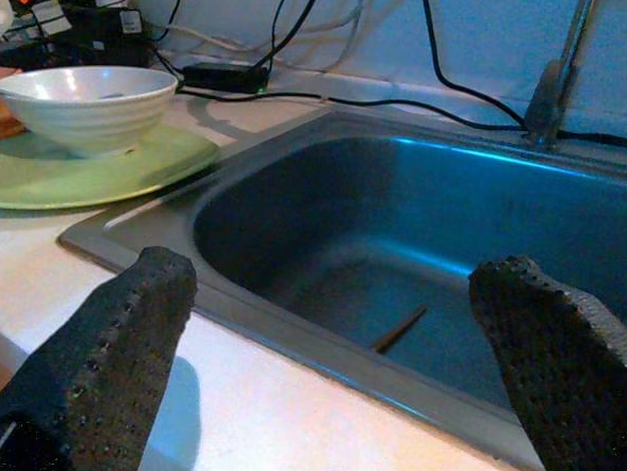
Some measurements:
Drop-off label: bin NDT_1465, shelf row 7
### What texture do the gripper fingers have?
Dimpled, with small dots

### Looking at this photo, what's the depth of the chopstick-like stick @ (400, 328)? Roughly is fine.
19 inches

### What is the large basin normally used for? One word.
Washing

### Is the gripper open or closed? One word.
Open

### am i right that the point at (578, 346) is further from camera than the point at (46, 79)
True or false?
false

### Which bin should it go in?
NDT_1465

